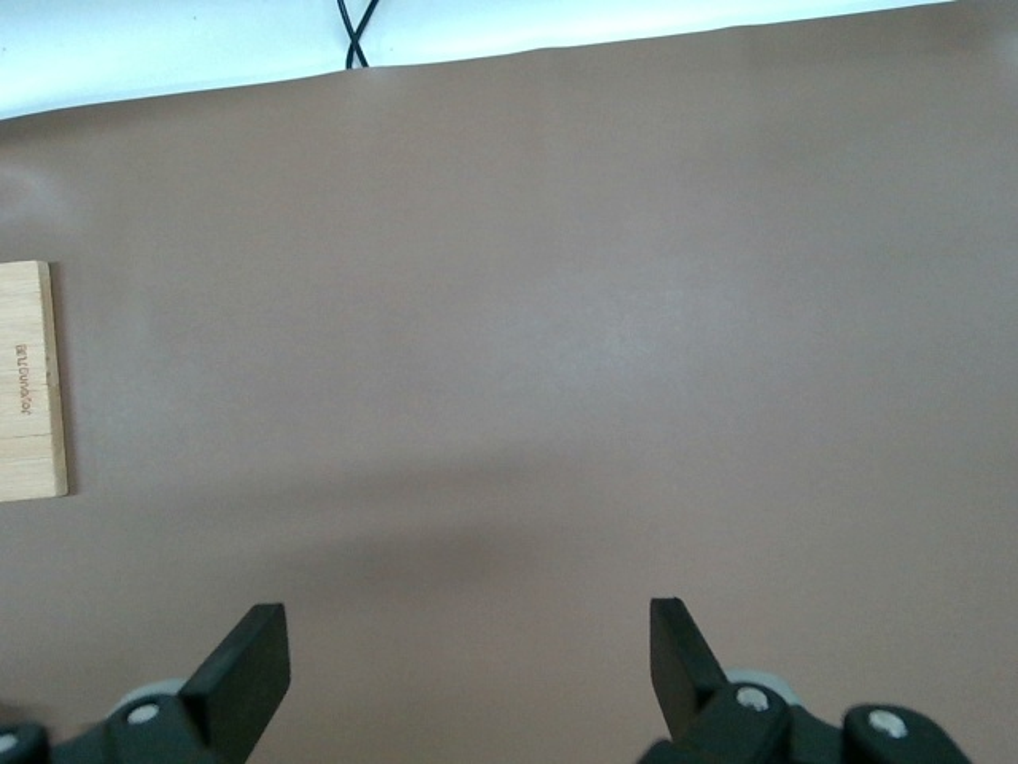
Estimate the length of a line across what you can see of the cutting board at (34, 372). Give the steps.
Physical size ≈ 24.0 cm
Edge pixels: (34, 261), (34, 498)
Apparent size = 498 − 261 = 237 px
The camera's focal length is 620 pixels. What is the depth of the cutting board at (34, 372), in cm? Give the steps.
Distance from the camera = focal length × physical size / apparent size = 620 × 24.0 / 237 = 62.8 cm
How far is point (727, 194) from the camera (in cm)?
61.3
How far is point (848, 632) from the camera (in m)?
0.597
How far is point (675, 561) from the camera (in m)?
0.605
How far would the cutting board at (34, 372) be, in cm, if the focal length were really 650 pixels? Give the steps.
Distance from the camera = focal length × physical size / apparent size = 650 × 24.0 / 237 = 65.8 cm
